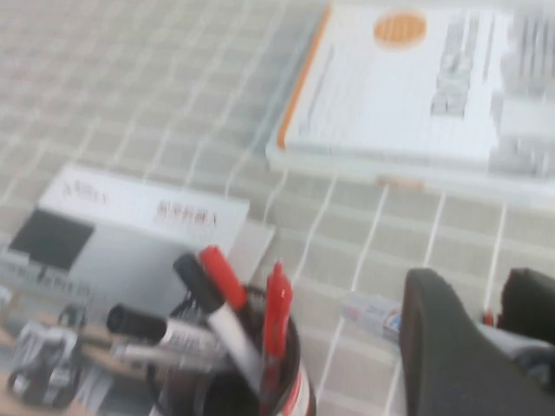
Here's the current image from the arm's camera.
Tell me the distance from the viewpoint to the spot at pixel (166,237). Depth: 46.8 cm.
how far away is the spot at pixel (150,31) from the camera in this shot It's roughly 68.7 cm from the lens.
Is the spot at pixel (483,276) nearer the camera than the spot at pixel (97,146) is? Yep.
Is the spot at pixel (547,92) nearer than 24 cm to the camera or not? Nope.
